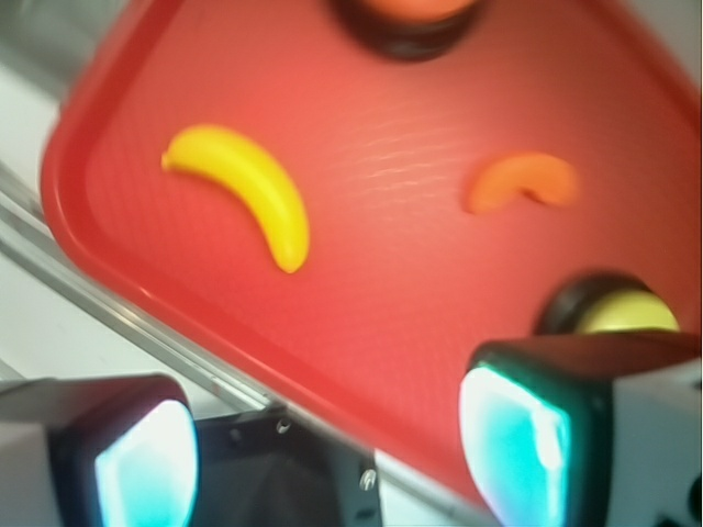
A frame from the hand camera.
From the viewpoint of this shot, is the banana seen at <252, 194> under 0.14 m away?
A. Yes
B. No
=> B.
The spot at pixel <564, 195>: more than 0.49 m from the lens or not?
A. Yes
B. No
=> B.
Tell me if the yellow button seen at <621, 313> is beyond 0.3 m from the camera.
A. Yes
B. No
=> B.
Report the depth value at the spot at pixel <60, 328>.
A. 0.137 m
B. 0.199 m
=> B.
